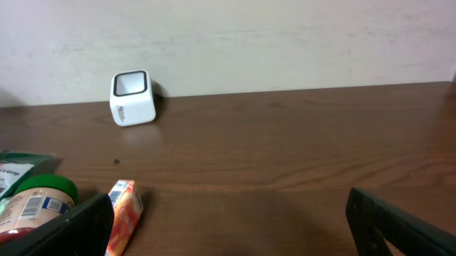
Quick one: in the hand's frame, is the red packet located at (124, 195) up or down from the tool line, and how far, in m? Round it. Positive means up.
-0.10

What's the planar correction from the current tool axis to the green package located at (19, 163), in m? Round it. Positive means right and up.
-0.31, -0.12

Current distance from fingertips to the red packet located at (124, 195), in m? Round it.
0.20

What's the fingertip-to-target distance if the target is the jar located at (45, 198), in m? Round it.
0.25

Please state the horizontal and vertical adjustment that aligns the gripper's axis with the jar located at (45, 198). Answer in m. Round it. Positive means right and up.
-0.20, -0.10

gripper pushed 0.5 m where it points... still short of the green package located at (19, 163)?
no

